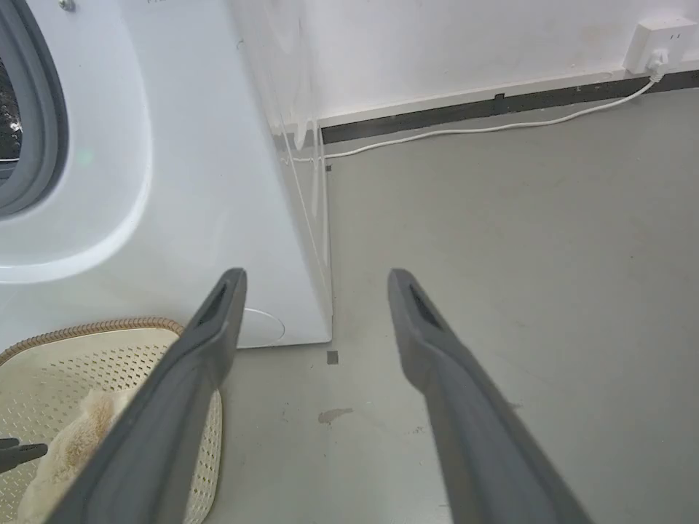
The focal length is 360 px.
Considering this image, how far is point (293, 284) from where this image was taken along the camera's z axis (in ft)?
1.256

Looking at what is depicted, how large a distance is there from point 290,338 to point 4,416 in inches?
14.73

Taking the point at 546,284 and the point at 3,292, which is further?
the point at 546,284

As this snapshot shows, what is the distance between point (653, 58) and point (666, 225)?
37.7 centimetres

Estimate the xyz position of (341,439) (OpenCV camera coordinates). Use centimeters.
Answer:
(-1.2, 22.3, 45.0)

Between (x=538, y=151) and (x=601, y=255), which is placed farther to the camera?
(x=538, y=151)

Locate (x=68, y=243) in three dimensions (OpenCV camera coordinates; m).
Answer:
(-0.292, -0.019, 0.333)

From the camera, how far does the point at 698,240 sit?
579 mm

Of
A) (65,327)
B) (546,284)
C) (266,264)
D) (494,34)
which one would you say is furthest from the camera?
(494,34)

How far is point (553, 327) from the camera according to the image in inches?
20.48

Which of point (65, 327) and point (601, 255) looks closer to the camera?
point (65, 327)

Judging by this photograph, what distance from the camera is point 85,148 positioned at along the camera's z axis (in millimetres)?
257

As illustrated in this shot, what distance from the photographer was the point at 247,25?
0.208 m

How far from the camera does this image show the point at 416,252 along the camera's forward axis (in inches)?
24.51

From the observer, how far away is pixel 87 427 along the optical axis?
0.348 meters

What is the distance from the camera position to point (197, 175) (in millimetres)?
263

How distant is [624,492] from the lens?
0.397 meters

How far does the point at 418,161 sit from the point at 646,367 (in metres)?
0.505

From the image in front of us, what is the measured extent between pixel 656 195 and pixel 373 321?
0.526 meters

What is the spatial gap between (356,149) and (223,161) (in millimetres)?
600

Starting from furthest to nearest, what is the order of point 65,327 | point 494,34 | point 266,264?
point 494,34, point 65,327, point 266,264

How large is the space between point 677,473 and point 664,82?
791mm

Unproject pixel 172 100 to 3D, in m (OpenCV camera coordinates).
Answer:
(-0.116, -0.106, 0.217)
